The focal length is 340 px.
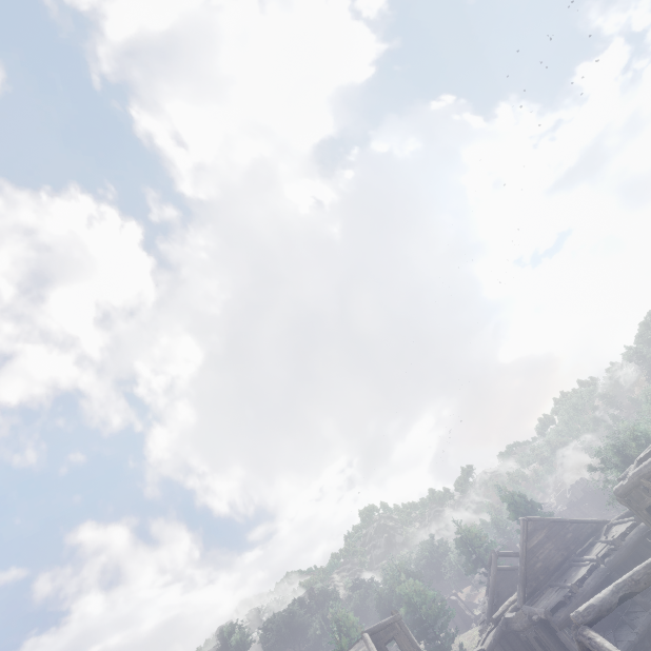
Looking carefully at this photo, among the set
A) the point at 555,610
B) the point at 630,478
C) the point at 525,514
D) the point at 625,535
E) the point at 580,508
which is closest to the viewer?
the point at 630,478

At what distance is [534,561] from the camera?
2160 cm

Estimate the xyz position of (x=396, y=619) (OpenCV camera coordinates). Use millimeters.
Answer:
(4421, 18079, 20695)

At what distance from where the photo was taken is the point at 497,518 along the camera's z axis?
3107 inches

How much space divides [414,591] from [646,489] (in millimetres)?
30198

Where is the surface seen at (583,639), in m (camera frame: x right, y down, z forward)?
(7.16, 8.71, 9.35)

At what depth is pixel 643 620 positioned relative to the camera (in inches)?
676

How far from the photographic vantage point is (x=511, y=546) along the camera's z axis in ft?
172

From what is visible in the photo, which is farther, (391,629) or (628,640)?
(391,629)

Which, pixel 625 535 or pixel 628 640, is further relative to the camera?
pixel 625 535

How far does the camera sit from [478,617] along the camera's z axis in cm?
4968

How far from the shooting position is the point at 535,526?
22.9 metres

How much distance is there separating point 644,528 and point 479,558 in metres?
28.0

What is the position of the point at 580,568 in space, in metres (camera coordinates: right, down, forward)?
(15.06, 14.25, 19.84)

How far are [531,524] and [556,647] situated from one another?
634 centimetres

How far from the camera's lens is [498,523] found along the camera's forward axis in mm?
78614

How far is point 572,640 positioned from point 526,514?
24112 millimetres

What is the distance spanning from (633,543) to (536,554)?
17.3ft

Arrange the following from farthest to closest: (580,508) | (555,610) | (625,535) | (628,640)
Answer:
(580,508), (625,535), (555,610), (628,640)

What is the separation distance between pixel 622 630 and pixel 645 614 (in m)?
1.56

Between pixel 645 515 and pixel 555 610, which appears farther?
pixel 555 610

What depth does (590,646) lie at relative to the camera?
913cm

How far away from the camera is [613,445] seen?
26252 millimetres
